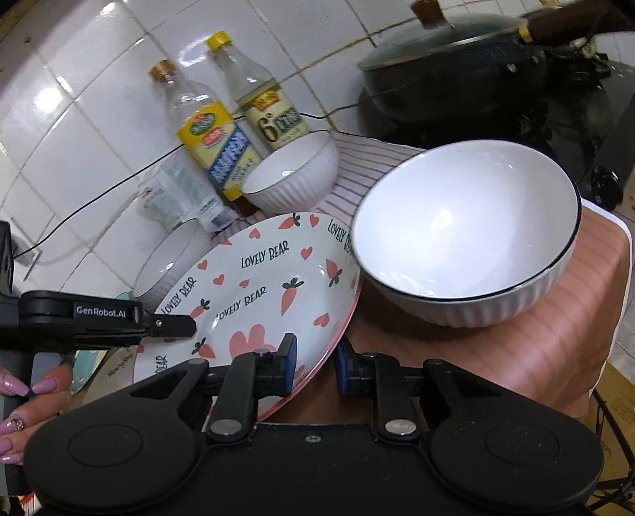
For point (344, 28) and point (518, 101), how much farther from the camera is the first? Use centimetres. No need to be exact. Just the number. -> 15
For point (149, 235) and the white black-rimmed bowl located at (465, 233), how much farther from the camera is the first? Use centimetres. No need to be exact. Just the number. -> 28
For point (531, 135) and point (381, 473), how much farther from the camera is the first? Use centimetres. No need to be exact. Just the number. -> 23
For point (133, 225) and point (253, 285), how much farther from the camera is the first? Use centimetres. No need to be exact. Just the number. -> 19
